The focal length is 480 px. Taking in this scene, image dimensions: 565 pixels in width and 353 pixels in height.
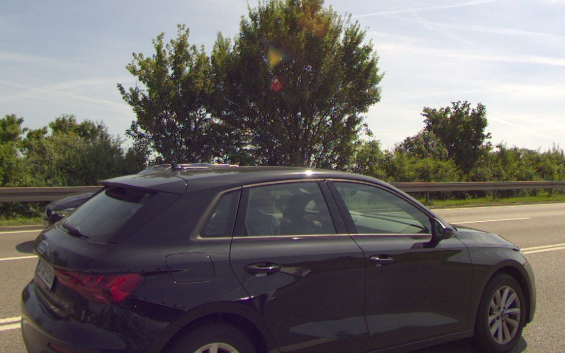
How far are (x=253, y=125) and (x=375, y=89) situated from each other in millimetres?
6194

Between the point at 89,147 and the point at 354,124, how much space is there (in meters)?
12.0

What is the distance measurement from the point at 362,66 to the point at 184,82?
783cm

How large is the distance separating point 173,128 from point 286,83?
4715mm

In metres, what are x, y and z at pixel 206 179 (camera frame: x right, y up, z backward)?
(-0.45, -0.02, -2.84)

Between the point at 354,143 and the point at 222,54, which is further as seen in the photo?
the point at 354,143

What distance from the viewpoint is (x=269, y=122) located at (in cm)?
1793

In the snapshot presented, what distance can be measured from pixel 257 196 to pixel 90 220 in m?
1.25

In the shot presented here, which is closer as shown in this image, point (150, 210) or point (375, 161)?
point (150, 210)

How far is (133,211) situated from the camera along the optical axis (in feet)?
8.58

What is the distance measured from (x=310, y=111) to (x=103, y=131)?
8.19 metres

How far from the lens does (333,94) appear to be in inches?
745

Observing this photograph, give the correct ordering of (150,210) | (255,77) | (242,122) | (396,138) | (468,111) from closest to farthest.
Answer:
(150,210), (255,77), (242,122), (396,138), (468,111)

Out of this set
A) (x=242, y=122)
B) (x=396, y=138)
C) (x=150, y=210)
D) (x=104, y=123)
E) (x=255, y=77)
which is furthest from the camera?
(x=396, y=138)

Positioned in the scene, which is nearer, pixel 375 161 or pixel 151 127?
pixel 151 127

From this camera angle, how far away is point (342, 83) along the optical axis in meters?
18.9

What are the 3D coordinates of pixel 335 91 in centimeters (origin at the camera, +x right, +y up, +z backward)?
(204, 319, -1903)

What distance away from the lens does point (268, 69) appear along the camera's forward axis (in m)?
20.2

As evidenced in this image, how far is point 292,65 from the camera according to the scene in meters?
17.7

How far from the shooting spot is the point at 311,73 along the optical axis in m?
18.5

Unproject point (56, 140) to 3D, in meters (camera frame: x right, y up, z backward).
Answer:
(-6.89, 1.05, -14.15)

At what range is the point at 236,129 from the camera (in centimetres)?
1831

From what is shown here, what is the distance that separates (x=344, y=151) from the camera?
66.3 ft
